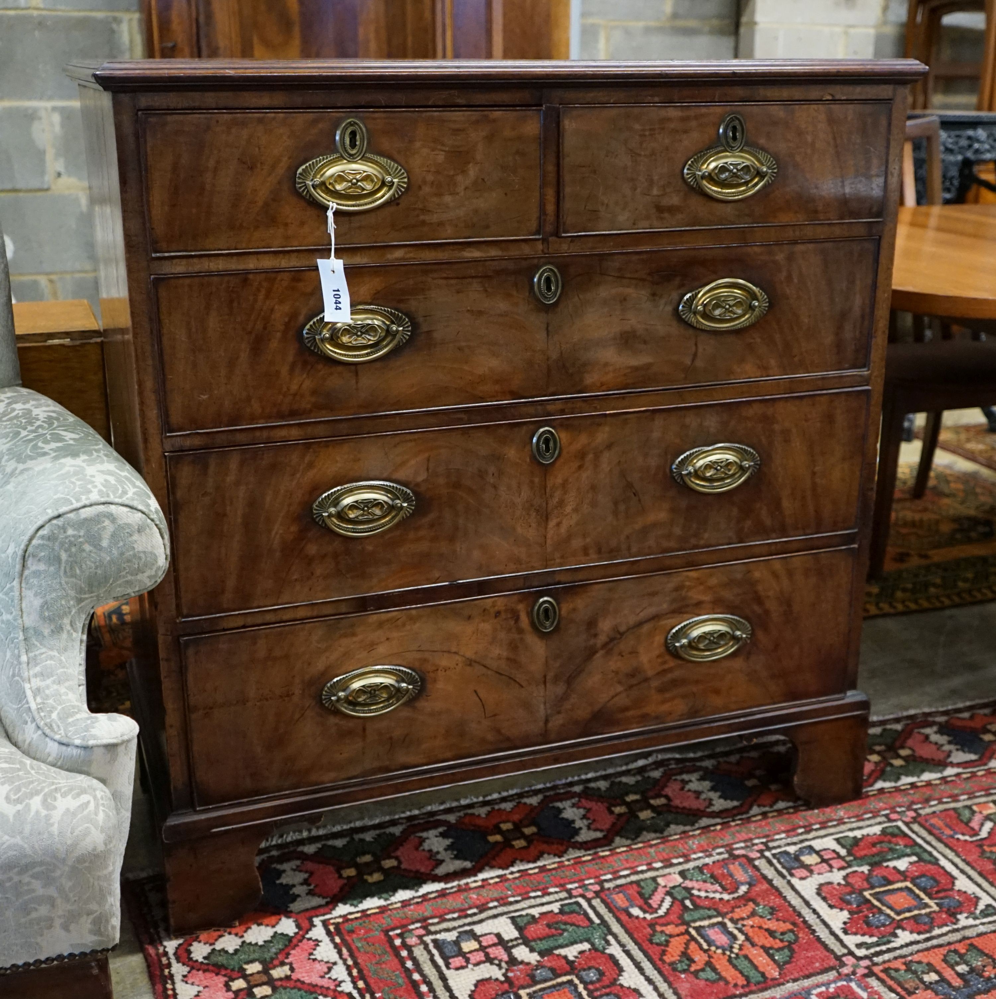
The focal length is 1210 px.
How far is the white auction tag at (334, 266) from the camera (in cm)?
138.5
